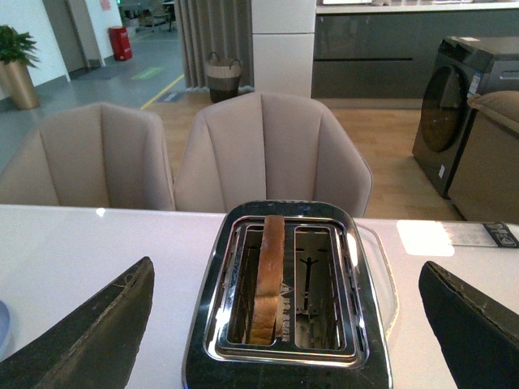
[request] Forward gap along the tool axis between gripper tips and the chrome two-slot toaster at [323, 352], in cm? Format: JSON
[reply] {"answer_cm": 7.0}
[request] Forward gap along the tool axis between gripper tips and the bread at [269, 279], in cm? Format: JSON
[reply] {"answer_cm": 11.1}
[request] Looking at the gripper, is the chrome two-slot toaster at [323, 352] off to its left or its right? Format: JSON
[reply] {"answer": "right"}
